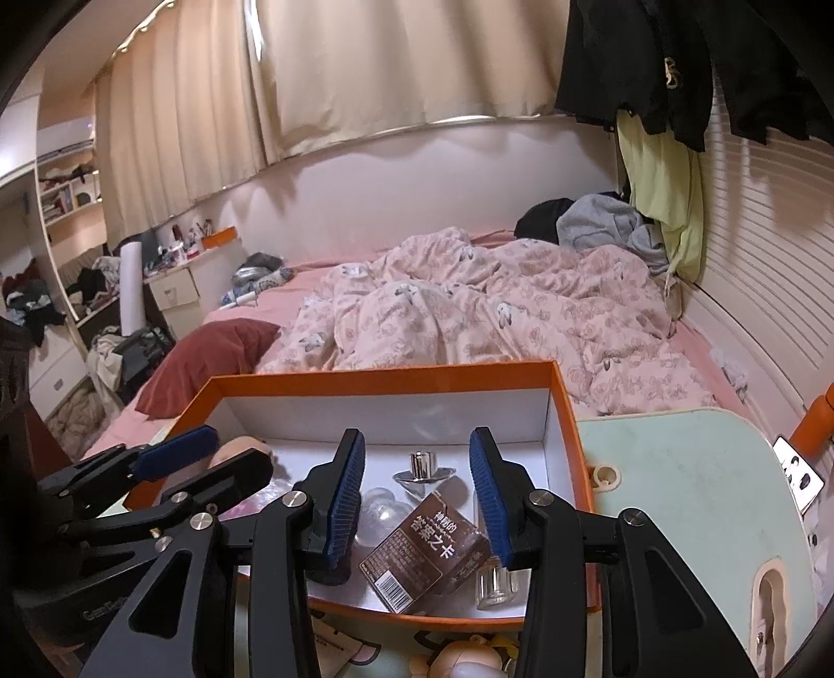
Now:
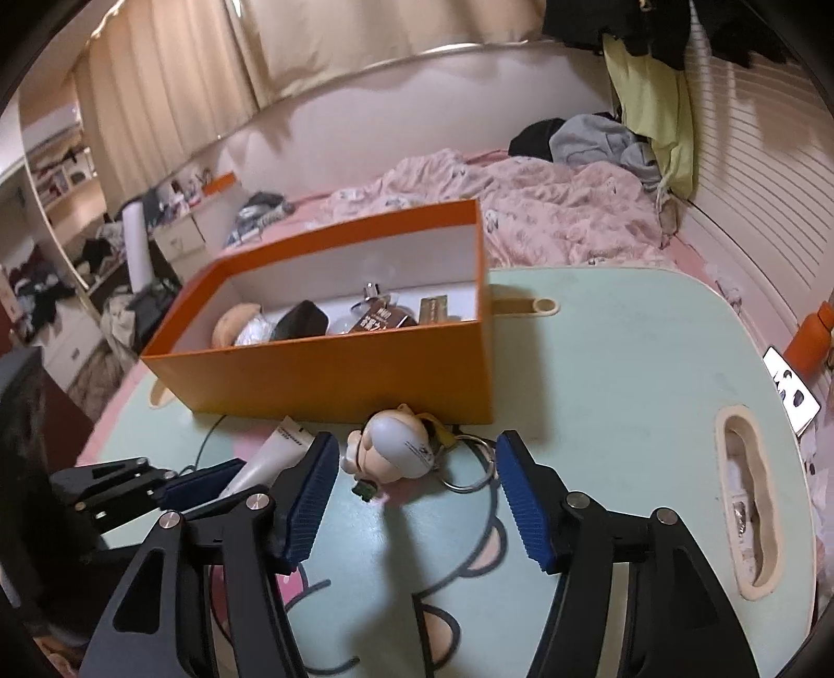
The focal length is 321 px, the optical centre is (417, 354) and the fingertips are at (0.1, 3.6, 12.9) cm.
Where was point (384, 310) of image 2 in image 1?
[444, 517]
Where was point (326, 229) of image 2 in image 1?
[353, 372]
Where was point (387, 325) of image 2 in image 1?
[452, 546]
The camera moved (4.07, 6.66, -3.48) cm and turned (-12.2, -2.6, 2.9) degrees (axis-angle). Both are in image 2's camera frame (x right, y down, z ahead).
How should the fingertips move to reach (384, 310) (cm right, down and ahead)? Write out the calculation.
Same point in image 1: (444, 517)
Lens distortion: too large to triangulate
Depth ≈ 17.6 cm
Right of the camera = (x - centre x) · depth / focal length = (384 - 417) · 17.6 / 321 = -1.8 cm
Down from the camera = (y - centre y) · depth / focal length = (310 - 354) · 17.6 / 321 = -2.4 cm
From the fingertips = (right, down, depth) - fingertips = (-1.8, -2.4, 17.6) - (0.1, 3.6, 12.9) = (-1.9, -6.0, 4.7) cm
If I closed now, would that point be between the fingertips? no
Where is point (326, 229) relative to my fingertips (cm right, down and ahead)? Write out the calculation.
Same point in image 1: (353, 372)
Lens distortion: too large to triangulate
Depth ≈ 22.0 cm
Right of the camera ≈ -6.8 cm
Down from the camera ≈ -9.4 cm
From the fingertips = (right, down, depth) - fingertips = (-6.8, -9.4, 22.0) - (0.1, 3.6, 12.9) = (-6.9, -13.0, 9.1) cm
If I closed now, would that point be between the fingertips? no
